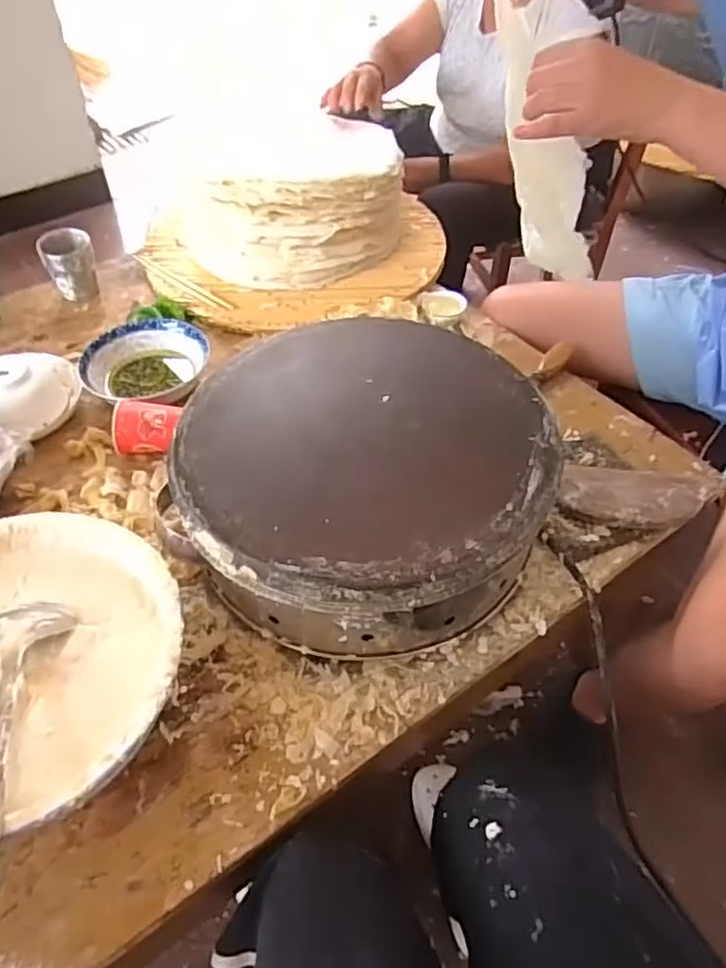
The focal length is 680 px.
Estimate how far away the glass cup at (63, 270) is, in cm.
109.6
